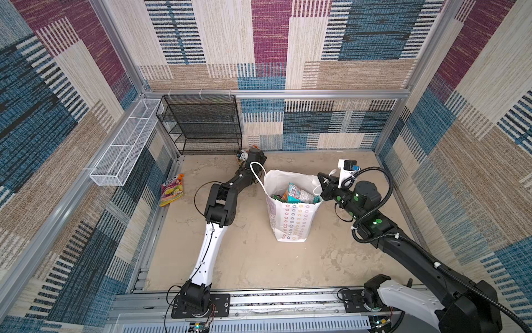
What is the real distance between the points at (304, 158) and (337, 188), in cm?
57.9
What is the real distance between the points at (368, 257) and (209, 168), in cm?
88.4
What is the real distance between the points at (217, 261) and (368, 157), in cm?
99.1
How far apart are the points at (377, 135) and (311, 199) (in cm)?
68.3
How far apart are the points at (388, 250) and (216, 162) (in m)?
0.93
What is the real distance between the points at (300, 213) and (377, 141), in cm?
79.7
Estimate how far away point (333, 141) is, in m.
1.25
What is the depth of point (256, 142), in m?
1.23
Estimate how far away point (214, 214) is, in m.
0.70
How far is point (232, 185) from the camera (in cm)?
74.9
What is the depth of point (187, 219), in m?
0.96
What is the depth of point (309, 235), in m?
0.91
